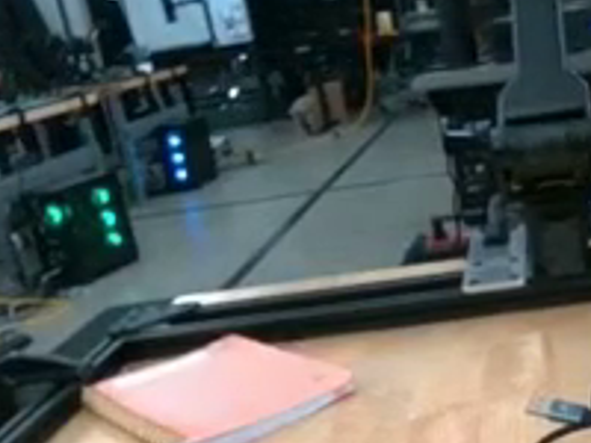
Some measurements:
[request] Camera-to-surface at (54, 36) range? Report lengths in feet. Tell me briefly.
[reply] I'd say 18.9ft.
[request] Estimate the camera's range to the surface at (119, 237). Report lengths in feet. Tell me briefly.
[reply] Around 16.8ft.
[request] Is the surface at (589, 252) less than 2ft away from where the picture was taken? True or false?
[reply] false
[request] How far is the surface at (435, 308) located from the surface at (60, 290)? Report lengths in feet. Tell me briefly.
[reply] About 14.0ft, straight-line.
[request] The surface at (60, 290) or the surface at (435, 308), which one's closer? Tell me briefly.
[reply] Looks like the surface at (435, 308).
